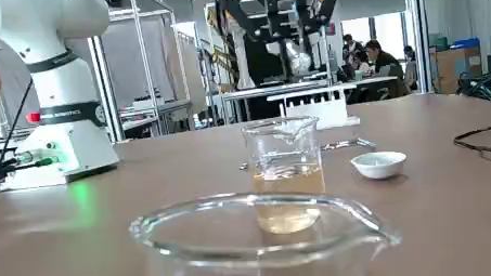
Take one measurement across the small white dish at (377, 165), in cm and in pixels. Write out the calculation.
Actual size ≈ 5.7 cm
Edge pixels: (354, 165), (402, 165)
Apparent size = 402 - 354 = 48 px
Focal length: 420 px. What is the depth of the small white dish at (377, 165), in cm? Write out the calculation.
Distance from the camera = focal length × actual size / apparent size = 420 × 5.7 / 48 = 49.9 cm
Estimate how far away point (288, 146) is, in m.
0.39
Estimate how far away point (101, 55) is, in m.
1.50
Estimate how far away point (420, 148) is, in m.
0.66
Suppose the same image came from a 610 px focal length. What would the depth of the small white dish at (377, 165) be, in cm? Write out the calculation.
Distance from the camera = focal length × actual size / apparent size = 610 × 5.7 / 48 = 72.4 cm
